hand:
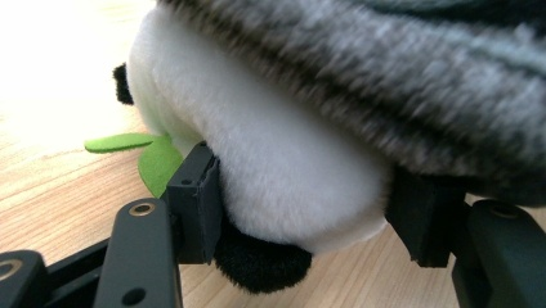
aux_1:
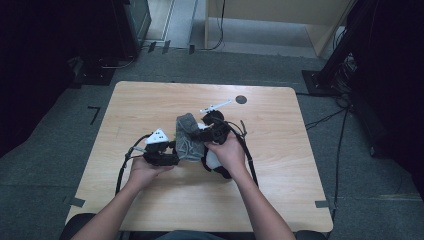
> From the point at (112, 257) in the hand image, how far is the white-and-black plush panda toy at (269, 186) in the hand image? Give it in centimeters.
About 5.1 cm, straight-line.
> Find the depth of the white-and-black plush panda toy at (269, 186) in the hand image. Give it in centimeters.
Roughly 9.3 cm from the viewpoint.
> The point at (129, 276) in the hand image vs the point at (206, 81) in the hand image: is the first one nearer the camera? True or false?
True.
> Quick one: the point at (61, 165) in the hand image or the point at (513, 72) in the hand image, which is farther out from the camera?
That's the point at (61, 165) in the hand image.
